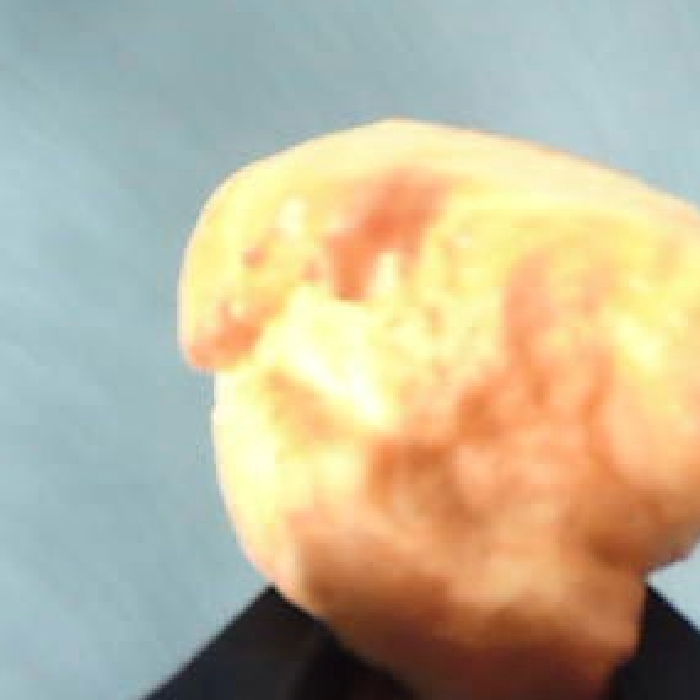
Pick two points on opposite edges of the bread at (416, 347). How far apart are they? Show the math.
True size ≈ 4.6 cm
Edges: (217, 193), (683, 554)
Apparent size = √((683 - 217)² + (554 - 193)²) = 589 px
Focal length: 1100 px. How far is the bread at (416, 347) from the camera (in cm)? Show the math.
Distance from the camera = focal length × true size / apparent size = 1100 × 4.6 / 589 = 8.6 cm
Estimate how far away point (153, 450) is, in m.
0.334
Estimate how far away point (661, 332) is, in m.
0.080
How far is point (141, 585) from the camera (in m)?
0.326
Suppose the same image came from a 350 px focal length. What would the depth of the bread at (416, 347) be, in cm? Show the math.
Distance from the camera = focal length × true size / apparent size = 350 × 4.6 / 589 = 2.7 cm
